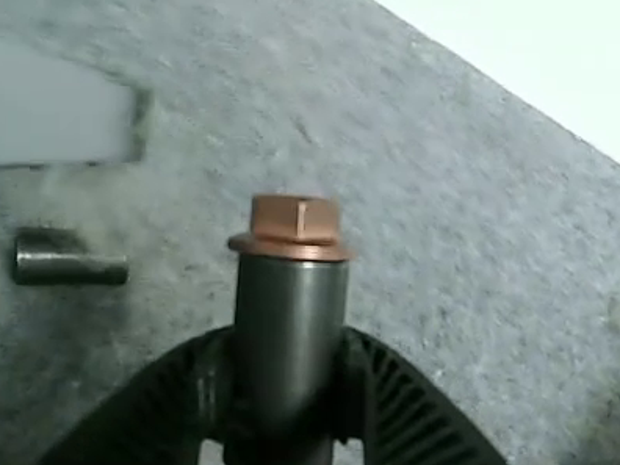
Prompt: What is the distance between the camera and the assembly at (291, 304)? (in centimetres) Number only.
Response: 11.0

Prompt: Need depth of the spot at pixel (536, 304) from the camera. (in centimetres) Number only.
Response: 30.6

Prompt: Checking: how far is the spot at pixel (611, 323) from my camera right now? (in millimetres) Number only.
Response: 319

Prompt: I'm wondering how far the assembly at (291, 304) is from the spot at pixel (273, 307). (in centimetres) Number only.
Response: 0.3

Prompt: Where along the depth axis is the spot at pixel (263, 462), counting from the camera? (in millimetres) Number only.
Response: 112

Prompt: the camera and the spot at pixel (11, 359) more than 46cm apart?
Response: no

